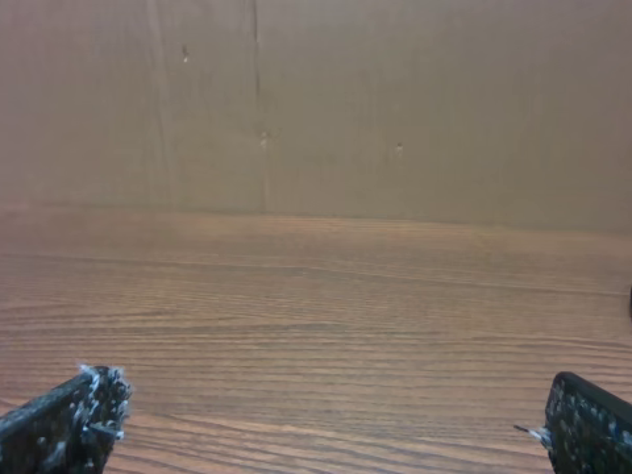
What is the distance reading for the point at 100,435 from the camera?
0.278ft

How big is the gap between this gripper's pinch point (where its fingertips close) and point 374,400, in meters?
0.250

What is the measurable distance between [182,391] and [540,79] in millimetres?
536

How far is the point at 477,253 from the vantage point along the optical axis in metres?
0.533

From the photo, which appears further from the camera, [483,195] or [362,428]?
[483,195]

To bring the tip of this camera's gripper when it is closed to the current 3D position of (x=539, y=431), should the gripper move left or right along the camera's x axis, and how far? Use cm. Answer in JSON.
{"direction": "right", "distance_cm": 15.2}

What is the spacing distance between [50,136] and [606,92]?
781 millimetres

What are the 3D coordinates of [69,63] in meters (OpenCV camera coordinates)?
(-0.343, -0.242, 0.610)

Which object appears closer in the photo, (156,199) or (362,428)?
(362,428)

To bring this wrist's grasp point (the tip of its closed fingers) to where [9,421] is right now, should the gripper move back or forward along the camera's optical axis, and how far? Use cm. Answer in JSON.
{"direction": "back", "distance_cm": 2.6}

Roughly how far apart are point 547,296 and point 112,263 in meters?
0.499

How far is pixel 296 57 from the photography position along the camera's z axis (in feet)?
1.835

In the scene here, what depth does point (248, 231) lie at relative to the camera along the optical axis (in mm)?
603

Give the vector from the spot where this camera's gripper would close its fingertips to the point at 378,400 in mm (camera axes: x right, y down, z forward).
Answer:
(43, 91, 229)

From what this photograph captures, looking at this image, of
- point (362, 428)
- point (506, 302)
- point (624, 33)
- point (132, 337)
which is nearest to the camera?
point (362, 428)

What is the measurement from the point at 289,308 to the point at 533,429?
0.239 meters

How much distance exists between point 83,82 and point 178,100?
13.9 cm

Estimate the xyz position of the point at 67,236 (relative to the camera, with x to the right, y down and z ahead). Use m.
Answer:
(-0.334, -0.001, 0.594)

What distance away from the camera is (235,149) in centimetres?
62.5

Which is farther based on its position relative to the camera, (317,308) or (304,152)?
(304,152)

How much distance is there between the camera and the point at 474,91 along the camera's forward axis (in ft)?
1.775

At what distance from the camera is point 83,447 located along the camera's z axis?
0.264ft

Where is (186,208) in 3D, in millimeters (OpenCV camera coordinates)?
(-201, -44, 676)

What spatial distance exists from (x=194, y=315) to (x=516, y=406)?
30.0 centimetres

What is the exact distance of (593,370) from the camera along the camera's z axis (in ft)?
1.133

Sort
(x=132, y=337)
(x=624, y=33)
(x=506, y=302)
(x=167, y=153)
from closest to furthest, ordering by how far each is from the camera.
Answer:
(x=132, y=337)
(x=506, y=302)
(x=624, y=33)
(x=167, y=153)

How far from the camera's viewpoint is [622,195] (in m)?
0.565
